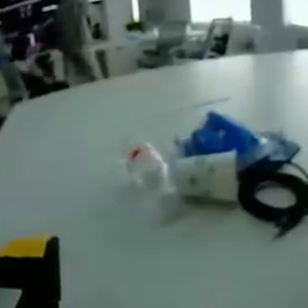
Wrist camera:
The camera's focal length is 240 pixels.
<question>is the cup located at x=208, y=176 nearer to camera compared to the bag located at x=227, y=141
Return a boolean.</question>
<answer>True</answer>
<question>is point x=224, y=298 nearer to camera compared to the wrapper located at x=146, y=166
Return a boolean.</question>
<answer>True</answer>
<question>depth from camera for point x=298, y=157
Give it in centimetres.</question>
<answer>38.6 cm.</answer>
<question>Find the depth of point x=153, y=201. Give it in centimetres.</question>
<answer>36.0 cm.</answer>
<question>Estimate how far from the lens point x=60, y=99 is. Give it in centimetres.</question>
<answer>95.4 cm.</answer>
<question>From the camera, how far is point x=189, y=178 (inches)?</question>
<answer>12.8 in.</answer>
